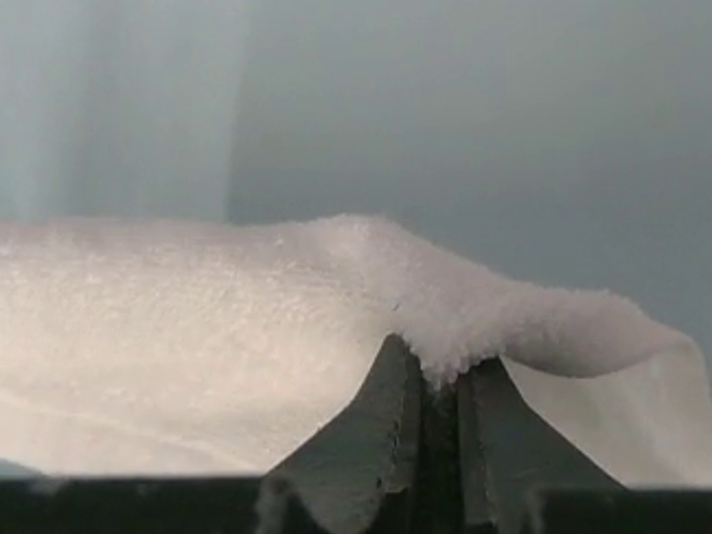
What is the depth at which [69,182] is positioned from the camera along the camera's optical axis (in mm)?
630

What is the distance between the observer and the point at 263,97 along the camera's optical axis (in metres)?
0.527

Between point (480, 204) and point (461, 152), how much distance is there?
31 millimetres

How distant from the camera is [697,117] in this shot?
0.379 metres

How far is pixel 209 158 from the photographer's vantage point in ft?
1.813

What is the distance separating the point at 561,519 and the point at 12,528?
26 millimetres

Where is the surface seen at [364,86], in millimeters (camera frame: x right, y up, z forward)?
(6, 102, 485)

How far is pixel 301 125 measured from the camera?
1.677ft

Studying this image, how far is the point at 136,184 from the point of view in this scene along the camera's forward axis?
589 millimetres

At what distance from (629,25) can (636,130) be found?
5.1 centimetres

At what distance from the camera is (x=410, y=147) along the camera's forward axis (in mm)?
467

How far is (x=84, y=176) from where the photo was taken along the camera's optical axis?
0.620 meters

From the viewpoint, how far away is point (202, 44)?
559mm

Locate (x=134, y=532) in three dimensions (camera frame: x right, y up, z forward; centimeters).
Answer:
(-1.0, -1.2, 4.2)

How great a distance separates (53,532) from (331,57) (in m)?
0.476

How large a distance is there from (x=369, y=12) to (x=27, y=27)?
31.1 centimetres

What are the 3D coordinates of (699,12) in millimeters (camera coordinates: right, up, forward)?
(159, 118, 378)
